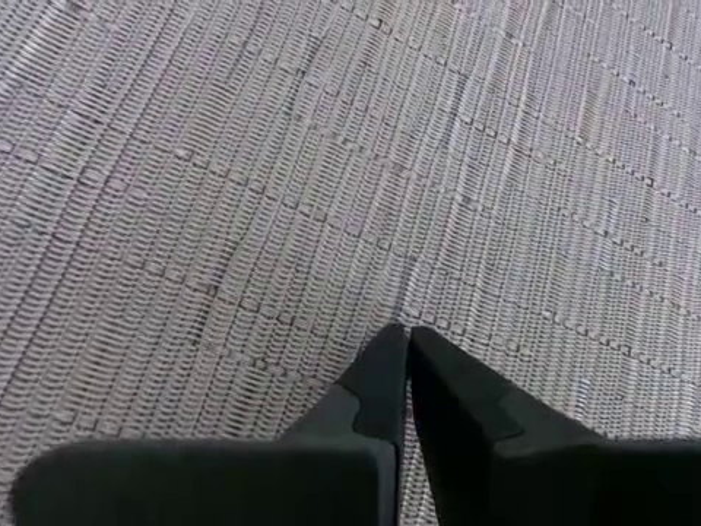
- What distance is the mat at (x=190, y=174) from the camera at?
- About 10.6cm.
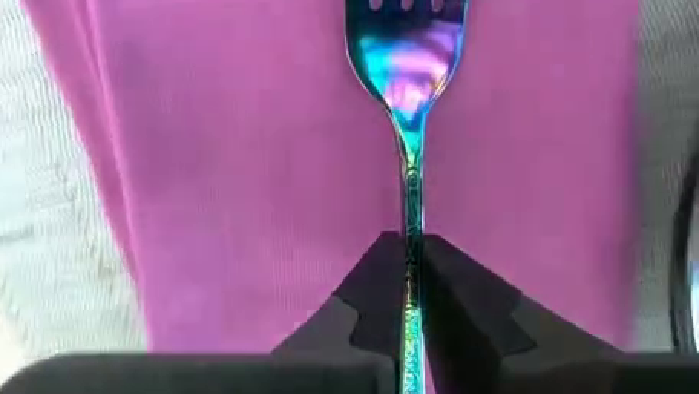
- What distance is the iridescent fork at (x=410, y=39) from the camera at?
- About 10.2cm.
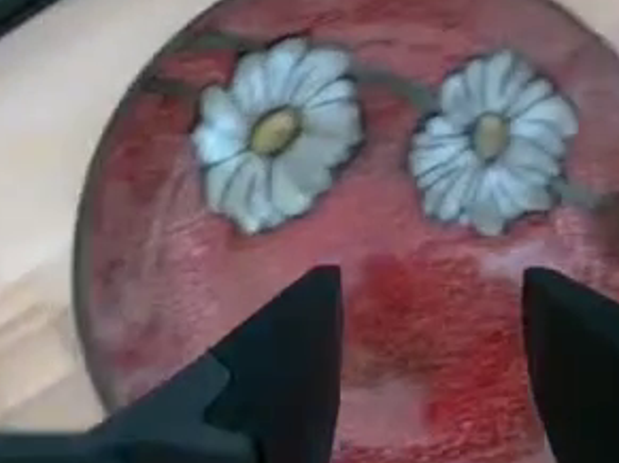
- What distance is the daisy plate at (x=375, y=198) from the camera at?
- About 25.3cm.
